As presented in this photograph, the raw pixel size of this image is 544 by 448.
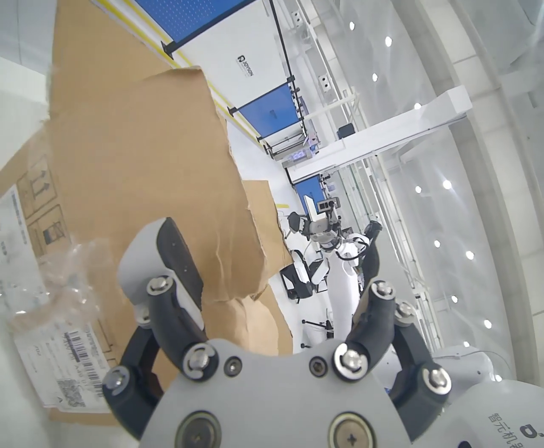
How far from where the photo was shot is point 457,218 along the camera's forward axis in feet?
20.464

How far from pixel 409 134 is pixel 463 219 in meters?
3.178

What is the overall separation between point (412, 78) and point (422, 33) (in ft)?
3.943

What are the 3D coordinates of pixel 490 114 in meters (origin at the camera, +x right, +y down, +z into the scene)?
(5.581, -2.891, 4.748)

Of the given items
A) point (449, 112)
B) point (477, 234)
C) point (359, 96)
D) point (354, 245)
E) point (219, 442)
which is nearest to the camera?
point (219, 442)

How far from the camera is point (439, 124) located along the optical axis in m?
5.265

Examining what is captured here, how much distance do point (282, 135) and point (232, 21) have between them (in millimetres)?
3015

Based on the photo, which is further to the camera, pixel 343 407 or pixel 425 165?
pixel 425 165

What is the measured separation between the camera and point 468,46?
15.257 ft

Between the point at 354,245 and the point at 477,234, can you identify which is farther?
the point at 477,234

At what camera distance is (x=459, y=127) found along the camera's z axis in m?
5.532

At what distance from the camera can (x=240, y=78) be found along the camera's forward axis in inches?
104.68

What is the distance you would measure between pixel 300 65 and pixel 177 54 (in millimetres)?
5603

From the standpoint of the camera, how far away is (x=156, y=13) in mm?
1579

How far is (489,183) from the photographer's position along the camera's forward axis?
207.82 inches

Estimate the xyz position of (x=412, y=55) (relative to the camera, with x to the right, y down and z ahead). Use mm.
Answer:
(4146, -5162, 5740)

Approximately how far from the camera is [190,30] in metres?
1.830
